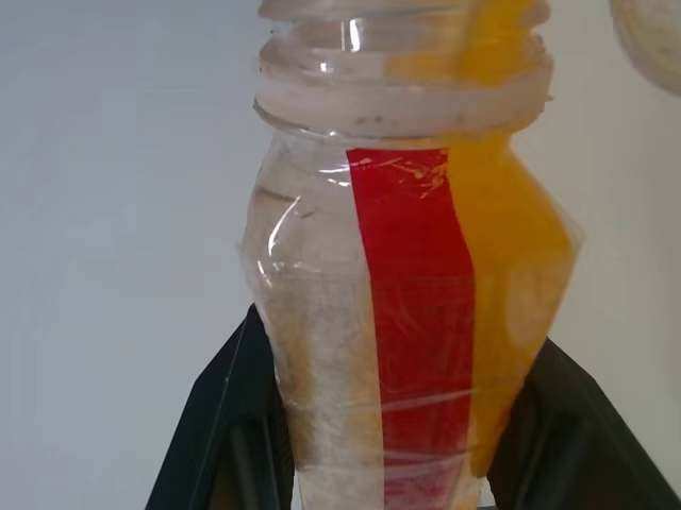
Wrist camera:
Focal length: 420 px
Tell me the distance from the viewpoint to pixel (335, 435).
0.066 meters, roughly.
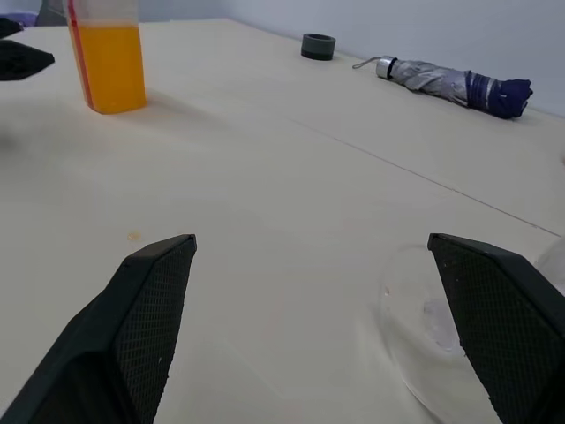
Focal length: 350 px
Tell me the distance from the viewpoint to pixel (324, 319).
0.189 meters, roughly.
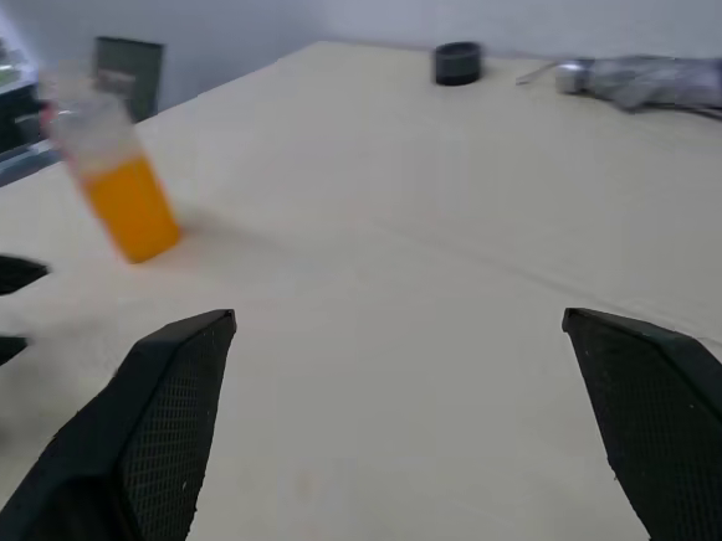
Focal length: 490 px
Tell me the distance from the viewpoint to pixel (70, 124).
0.352 meters, roughly.
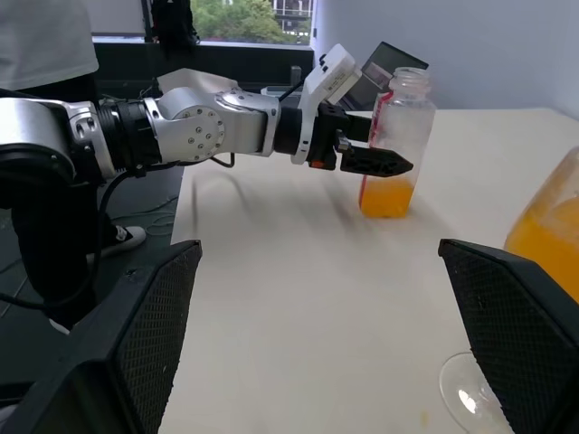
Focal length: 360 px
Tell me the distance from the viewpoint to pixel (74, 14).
0.840 meters, roughly.
